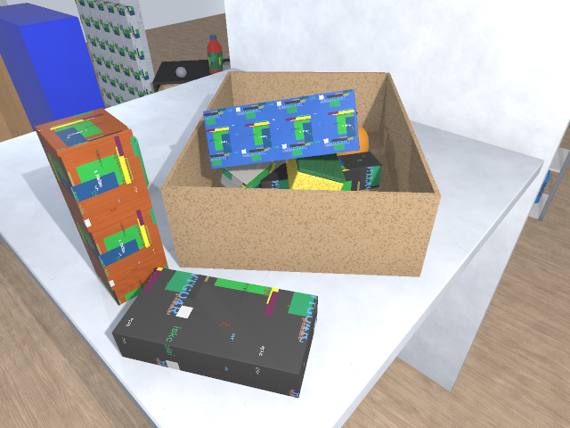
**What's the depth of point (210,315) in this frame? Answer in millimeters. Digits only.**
397

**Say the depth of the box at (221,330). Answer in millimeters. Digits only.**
383

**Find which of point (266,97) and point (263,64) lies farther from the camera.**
point (263,64)

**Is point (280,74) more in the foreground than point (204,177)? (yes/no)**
no

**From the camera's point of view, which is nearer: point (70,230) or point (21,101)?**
point (70,230)

